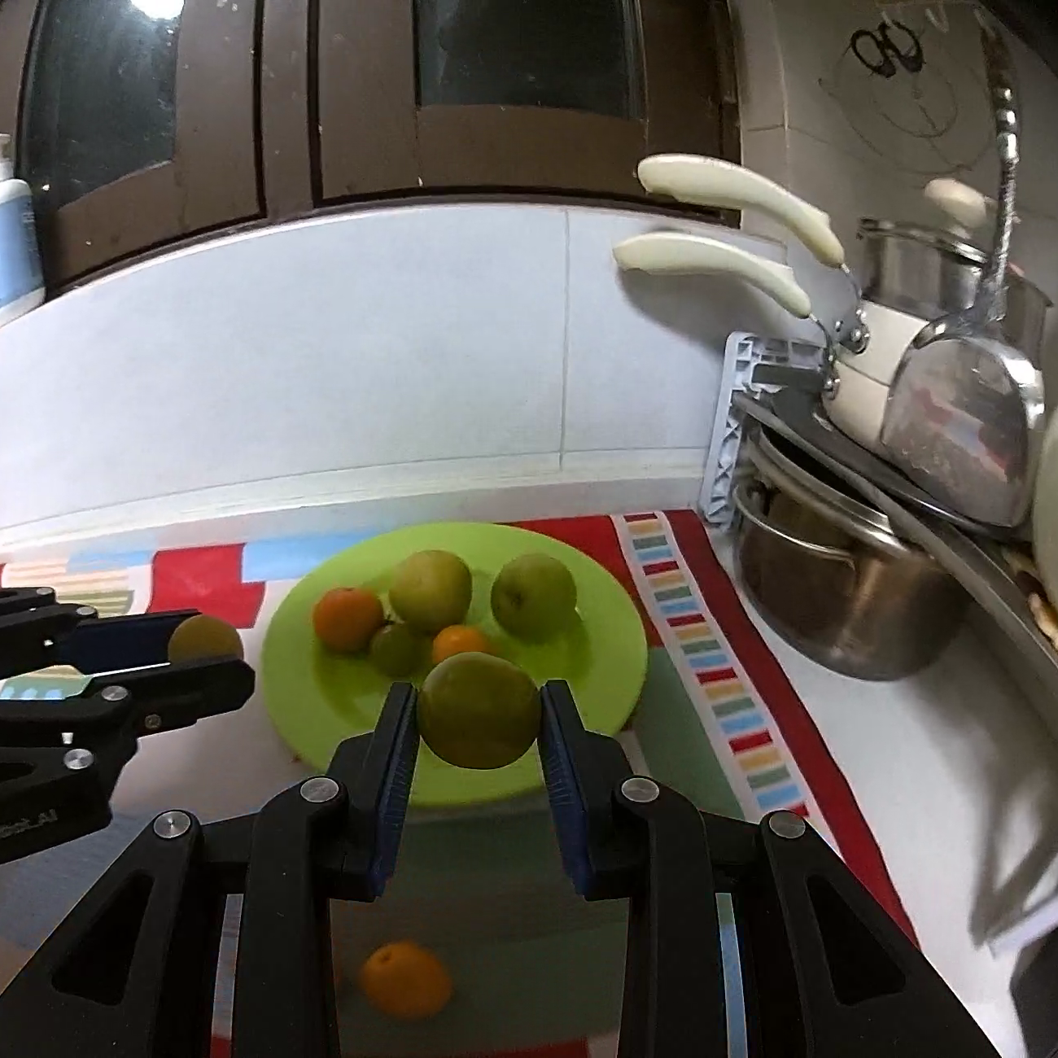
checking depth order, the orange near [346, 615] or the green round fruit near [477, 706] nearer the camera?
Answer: green round fruit
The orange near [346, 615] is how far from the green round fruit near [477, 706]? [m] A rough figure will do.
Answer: 0.18
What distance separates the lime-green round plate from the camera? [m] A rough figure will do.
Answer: 0.25
